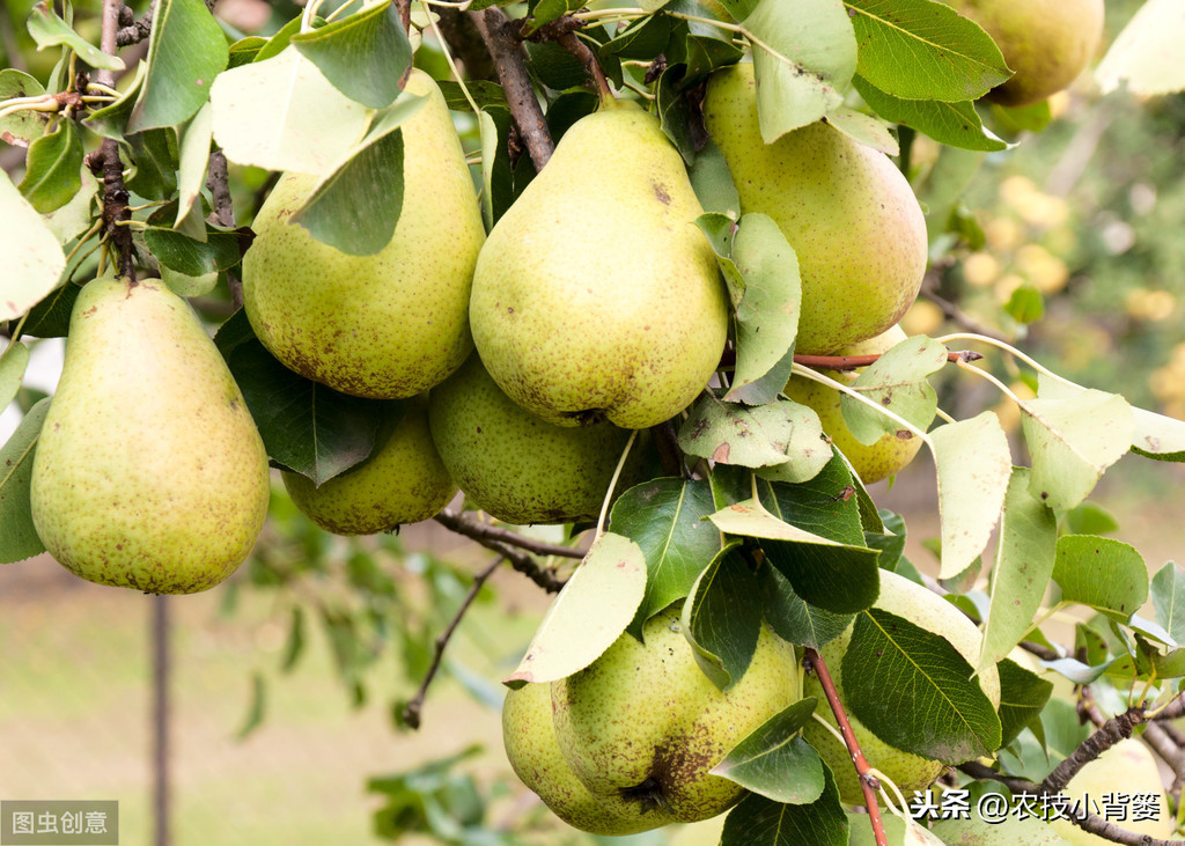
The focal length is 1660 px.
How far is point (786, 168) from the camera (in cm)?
55.0
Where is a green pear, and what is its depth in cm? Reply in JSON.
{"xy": [381, 289], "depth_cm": 51.9}
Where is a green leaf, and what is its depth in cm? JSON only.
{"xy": [1020, 568], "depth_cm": 50.2}
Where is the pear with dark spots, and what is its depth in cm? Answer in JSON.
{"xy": [602, 281], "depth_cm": 50.3}
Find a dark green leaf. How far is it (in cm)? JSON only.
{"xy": [297, 409], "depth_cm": 58.1}
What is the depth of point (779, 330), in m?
0.511
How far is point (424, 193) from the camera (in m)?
0.529
